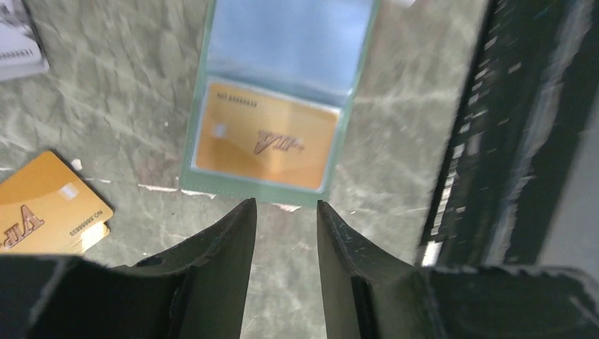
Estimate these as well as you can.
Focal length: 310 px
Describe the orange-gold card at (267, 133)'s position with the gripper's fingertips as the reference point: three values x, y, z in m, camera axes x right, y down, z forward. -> -0.015, -0.042, 0.053
